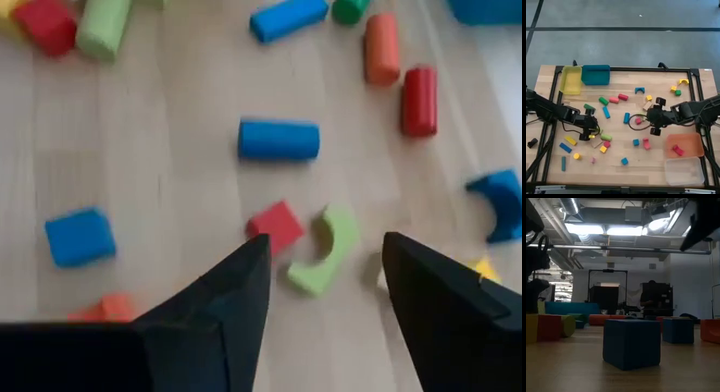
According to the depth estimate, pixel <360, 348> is 262 millimetres from the camera.
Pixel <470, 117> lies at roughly 338 millimetres from the camera.
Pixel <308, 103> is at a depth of 317 millimetres.
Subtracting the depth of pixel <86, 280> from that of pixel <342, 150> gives 54 millimetres.
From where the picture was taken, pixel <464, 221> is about 303 millimetres away.
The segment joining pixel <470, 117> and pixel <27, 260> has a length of 400 millimetres.
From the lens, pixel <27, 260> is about 252 millimetres away.
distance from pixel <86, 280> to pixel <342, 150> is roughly 223 millimetres
